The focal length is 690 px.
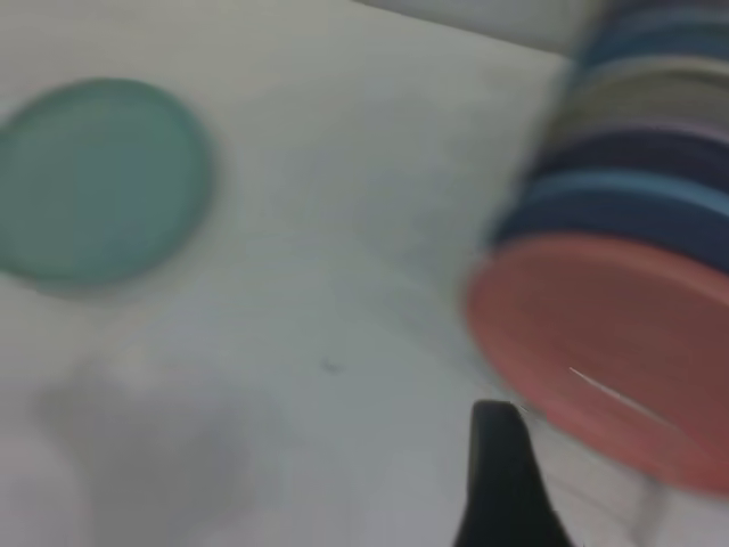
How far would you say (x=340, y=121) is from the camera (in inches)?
23.02

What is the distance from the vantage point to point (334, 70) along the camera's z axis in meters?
0.61

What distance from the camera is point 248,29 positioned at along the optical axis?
644mm

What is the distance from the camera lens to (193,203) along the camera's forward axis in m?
0.56

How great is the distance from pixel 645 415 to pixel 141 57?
0.52 m

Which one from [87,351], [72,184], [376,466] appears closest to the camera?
[376,466]

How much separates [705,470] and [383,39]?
1.409 feet

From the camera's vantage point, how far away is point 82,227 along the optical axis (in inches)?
22.06

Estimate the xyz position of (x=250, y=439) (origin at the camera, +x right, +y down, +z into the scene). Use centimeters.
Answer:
(-7.3, 10.9, 47.2)

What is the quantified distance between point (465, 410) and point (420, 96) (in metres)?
0.27

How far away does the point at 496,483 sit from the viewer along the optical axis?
95 mm

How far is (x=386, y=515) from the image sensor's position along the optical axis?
44.0 centimetres

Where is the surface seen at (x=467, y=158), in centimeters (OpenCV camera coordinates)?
(8.7, -9.6, 55.4)

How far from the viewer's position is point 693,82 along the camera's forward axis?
1.039ft

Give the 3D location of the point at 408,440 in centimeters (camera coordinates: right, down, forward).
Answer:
(3.3, 10.7, 46.0)

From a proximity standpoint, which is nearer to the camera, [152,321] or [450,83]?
[152,321]

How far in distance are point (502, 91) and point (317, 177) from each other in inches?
6.74

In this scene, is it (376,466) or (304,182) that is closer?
(376,466)

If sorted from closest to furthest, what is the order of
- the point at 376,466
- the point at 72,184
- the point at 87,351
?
1. the point at 376,466
2. the point at 87,351
3. the point at 72,184

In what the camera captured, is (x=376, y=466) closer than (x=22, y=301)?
Yes

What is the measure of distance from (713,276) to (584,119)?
103 millimetres

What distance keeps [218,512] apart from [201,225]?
0.22 metres

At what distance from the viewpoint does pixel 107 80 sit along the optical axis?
2.043 feet
